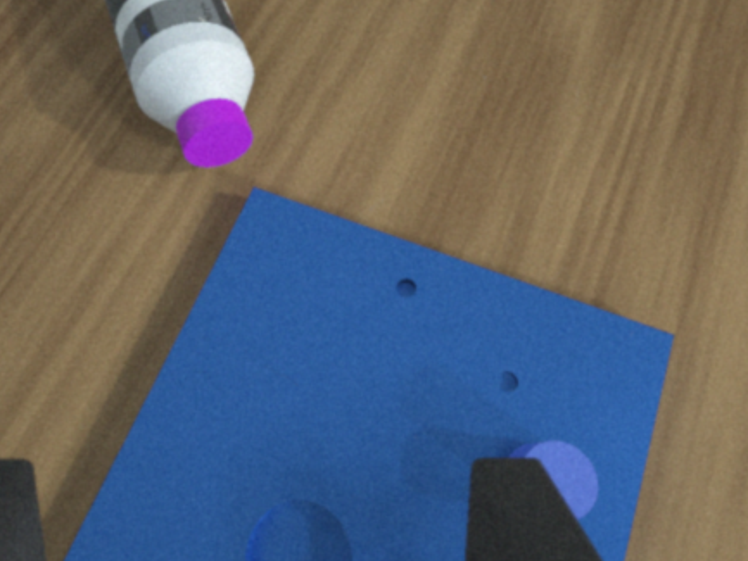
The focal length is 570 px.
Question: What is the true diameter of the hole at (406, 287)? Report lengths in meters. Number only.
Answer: 0.008

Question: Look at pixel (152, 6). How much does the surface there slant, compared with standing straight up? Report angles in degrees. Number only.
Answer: 82

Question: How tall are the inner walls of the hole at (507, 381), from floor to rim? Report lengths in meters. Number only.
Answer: 0.003

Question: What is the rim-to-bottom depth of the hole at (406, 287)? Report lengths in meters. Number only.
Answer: 0.006

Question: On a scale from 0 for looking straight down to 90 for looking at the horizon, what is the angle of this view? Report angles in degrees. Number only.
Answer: 17

